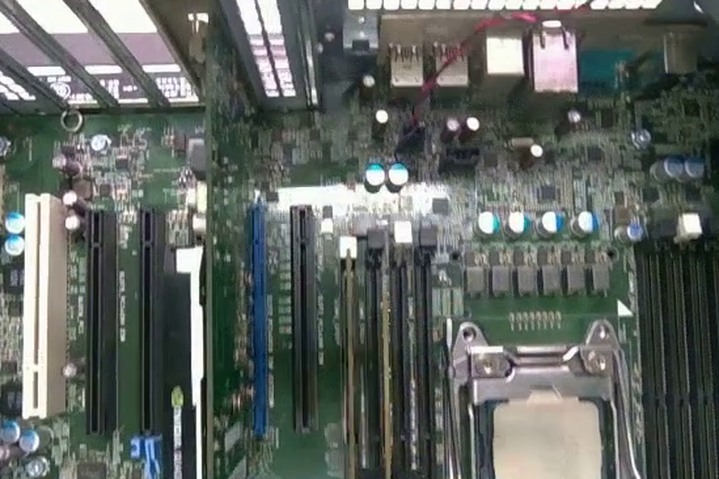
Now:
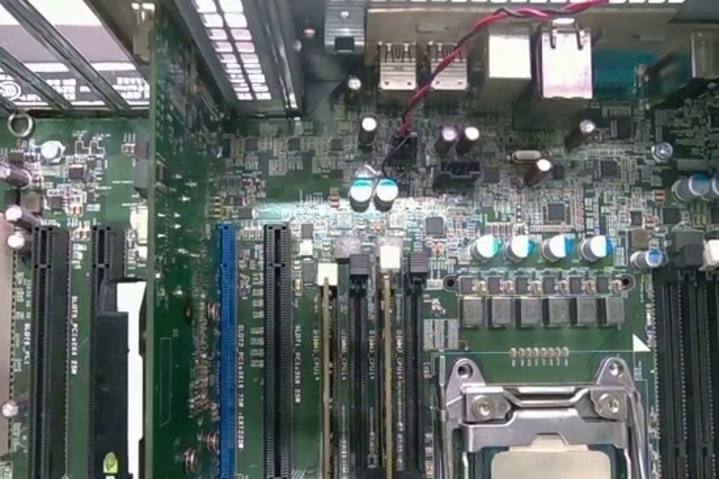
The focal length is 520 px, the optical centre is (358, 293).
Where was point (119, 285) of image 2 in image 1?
[179, 252]
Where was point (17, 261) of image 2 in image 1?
[71, 241]
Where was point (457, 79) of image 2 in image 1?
[459, 76]
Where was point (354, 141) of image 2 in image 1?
[368, 132]
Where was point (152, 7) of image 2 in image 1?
[206, 17]
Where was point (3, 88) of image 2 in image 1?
[61, 88]
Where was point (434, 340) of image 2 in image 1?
[441, 307]
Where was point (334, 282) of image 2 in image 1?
[354, 255]
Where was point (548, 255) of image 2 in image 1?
[541, 231]
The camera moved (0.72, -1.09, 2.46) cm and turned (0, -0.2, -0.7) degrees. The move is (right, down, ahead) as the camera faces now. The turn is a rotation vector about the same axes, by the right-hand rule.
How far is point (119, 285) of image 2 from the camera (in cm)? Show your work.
Same point in image 1: (179, 252)
Lens distortion: small
With the camera's turn undone = (179, 252) rotated by (0, 0.2, 0.7) degrees = (182, 250)
Disparity in x = 182 − 119 = 63 px
Pixels from centre = 182 − 358 = -176 px
Depth = (focal length × move right − pixels from centre × move ahead) ÷ disparity = (520 × 0.72 − (-176) × 2.46) ÷ 63 = (374.4 − (-432.96)) ÷ 63 = 807.36 ÷ 63 = 12.8 cm
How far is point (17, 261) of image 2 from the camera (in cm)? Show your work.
Same point in image 1: (71, 241)
Lens distortion: small
With the camera's turn undone = (71, 241) rotated by (0, 0.2, 0.7) degrees = (74, 238)
Disparity in x = 74 − 17 = 57 px
Pixels from centre = 74 − 358 = -284 px
Depth = (focal length × move right − pixels from centre × move ahead) ÷ disparity = (520 × 0.72 − (-284) × 2.46) ÷ 57 = (374.4 − (-698.64)) ÷ 57 = 1073.04 ÷ 57 = 18.8 cm
